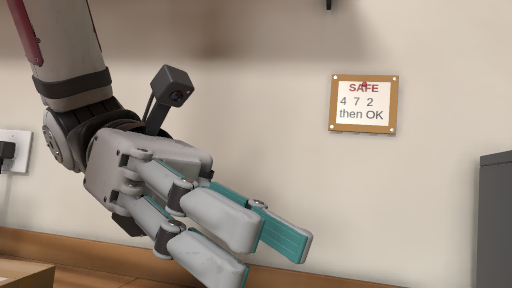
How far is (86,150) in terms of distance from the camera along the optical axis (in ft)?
0.980

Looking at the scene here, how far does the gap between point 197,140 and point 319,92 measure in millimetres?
228

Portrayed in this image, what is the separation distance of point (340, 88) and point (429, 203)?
0.223 metres

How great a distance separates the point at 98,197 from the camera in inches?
9.71

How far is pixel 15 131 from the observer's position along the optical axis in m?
0.699

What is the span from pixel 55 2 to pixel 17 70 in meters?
0.561

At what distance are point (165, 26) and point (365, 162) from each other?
1.448 feet

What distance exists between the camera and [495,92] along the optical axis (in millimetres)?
522

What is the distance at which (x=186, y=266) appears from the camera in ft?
0.610

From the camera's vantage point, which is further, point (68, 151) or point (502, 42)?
point (502, 42)

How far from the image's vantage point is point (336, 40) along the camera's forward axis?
1.918 ft

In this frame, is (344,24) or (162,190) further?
(344,24)

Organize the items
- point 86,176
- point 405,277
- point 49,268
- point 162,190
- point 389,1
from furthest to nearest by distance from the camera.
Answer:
point 389,1
point 405,277
point 49,268
point 86,176
point 162,190

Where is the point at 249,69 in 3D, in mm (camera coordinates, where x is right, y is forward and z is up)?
(-11, 613, 131)

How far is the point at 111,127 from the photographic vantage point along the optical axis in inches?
11.38

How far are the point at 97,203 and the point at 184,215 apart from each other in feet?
1.734

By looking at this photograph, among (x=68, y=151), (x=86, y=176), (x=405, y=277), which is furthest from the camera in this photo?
(x=405, y=277)

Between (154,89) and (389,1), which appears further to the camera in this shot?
(389,1)

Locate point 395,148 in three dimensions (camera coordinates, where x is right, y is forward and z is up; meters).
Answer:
(0.218, 0.545, -0.007)

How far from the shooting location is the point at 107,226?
0.640 meters

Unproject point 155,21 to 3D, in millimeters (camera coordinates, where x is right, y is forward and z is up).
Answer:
(-193, 667, 235)

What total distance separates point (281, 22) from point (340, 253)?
40.0 cm

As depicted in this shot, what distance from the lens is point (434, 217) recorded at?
1.710 ft
